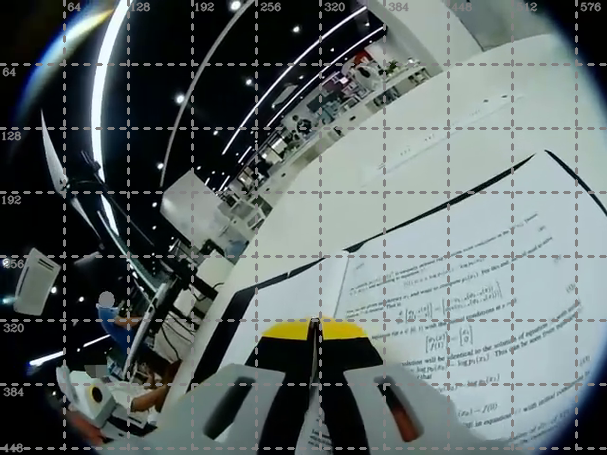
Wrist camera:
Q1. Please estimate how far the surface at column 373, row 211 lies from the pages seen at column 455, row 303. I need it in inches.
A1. 5.8

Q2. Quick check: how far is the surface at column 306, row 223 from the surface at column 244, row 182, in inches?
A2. 202.8

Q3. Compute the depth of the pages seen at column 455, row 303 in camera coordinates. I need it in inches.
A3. 2.9

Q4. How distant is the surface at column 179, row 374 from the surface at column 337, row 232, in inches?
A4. 17.9

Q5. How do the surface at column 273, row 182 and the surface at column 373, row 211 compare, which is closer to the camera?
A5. surface at column 373, row 211

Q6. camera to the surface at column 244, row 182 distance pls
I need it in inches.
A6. 197.1

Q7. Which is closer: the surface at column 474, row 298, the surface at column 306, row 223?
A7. surface at column 474, row 298

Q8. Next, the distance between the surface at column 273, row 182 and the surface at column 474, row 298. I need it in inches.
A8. 109.6

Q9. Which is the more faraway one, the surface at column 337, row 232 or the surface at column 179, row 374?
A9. surface at column 179, row 374

